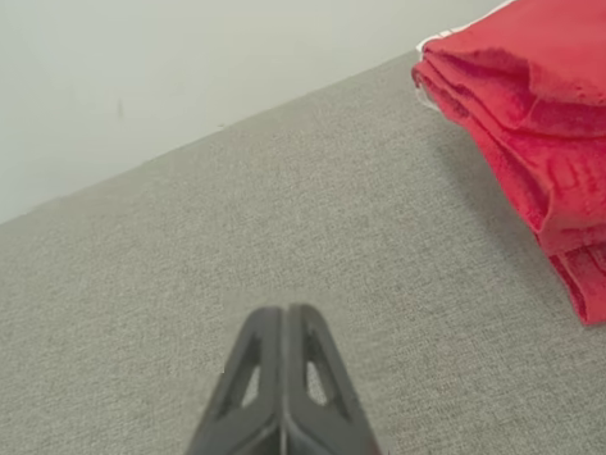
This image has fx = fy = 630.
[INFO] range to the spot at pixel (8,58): 60 centimetres
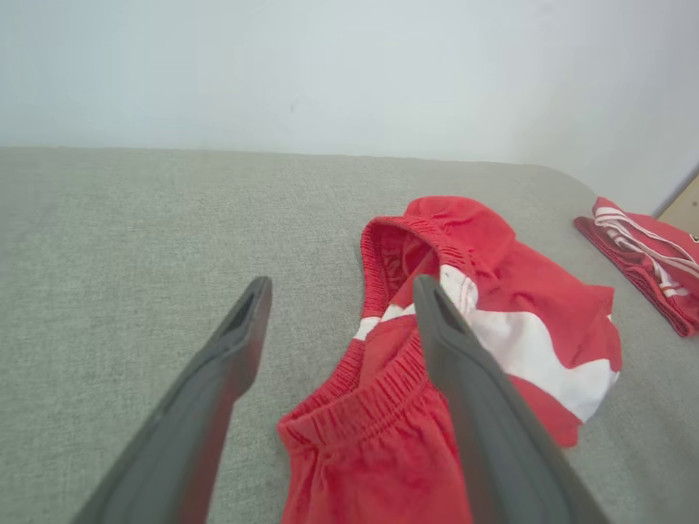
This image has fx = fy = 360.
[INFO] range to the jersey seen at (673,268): 35 centimetres
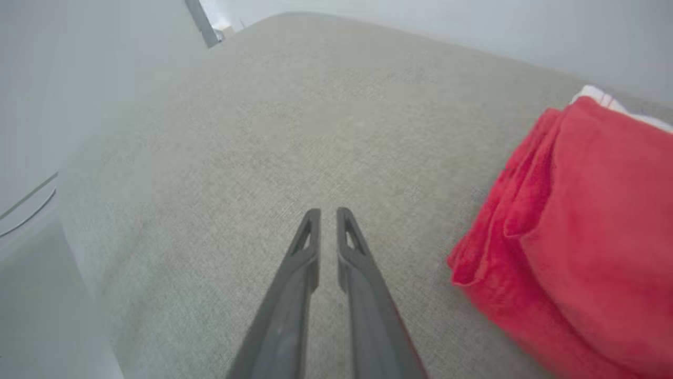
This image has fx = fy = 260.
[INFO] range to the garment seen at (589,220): 10 centimetres
